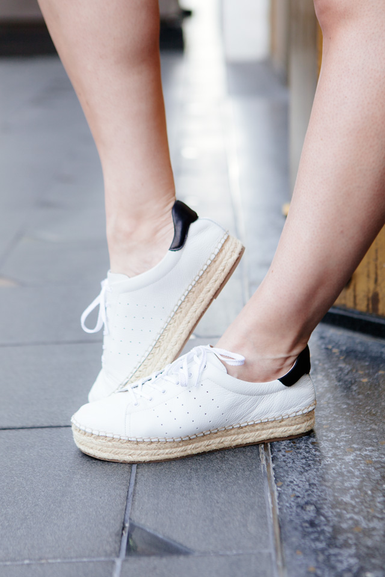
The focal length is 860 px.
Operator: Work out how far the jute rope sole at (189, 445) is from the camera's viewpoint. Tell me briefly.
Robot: The distance between the lens and the jute rope sole at (189, 445) is 90.0 cm.
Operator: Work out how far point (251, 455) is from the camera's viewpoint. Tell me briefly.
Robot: The distance between the lens and point (251, 455) is 90.1 cm.
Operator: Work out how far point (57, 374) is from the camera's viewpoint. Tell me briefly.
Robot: The distance between the lens and point (57, 374) is 111.1 cm.
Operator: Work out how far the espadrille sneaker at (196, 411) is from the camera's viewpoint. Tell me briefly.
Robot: The distance between the lens and the espadrille sneaker at (196, 411) is 89.1 cm.
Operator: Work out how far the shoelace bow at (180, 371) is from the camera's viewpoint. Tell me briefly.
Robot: The distance between the lens and the shoelace bow at (180, 371) is 89.1 cm.
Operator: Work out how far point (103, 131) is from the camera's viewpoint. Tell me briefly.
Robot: The distance between the lens and point (103, 131) is 93.5 cm.
